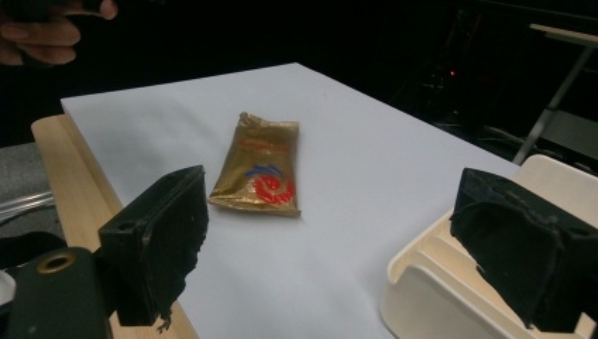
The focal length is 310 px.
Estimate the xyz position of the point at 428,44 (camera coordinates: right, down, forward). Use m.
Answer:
(0.633, -0.609, 1.491)

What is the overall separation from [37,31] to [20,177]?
1288 millimetres

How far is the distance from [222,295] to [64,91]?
1.15 m

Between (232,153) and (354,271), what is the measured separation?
0.653 ft

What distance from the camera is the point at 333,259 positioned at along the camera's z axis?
0.29 metres

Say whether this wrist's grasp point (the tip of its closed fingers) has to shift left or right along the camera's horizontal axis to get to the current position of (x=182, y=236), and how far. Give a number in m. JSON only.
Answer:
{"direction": "left", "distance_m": 0.039}

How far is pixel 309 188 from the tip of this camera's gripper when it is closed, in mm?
262

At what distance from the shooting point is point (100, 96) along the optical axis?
50.9 cm

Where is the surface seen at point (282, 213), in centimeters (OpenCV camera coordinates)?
(-1.7, 4.7, 32.4)

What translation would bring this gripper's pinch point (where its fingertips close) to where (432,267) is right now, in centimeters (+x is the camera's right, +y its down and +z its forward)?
(8.9, 6.6, 11.1)

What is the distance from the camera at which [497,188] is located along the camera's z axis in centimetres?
7.3

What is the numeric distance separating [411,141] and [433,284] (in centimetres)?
35.5

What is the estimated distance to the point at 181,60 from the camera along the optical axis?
1171 mm

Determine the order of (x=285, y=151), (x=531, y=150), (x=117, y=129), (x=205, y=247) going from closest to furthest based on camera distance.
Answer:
(x=205, y=247)
(x=285, y=151)
(x=117, y=129)
(x=531, y=150)

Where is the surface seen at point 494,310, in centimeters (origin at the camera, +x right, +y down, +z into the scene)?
(12.6, 9.0, 19.5)

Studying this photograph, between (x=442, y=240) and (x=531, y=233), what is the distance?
0.21 m

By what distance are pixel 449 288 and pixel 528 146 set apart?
68.39 inches

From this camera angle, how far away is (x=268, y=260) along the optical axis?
0.28 meters

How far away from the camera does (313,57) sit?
1515 millimetres

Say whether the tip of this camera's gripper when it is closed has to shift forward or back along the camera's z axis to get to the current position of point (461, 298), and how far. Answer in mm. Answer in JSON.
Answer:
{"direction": "forward", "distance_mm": 57}

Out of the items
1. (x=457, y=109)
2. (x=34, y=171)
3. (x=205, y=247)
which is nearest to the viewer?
(x=205, y=247)

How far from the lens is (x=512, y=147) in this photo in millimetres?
1859

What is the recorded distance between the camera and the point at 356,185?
389 millimetres

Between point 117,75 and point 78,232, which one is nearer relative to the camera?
point 78,232

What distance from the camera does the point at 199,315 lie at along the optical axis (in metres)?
0.23

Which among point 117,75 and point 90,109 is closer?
point 90,109

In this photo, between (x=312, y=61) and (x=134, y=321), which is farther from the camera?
(x=312, y=61)
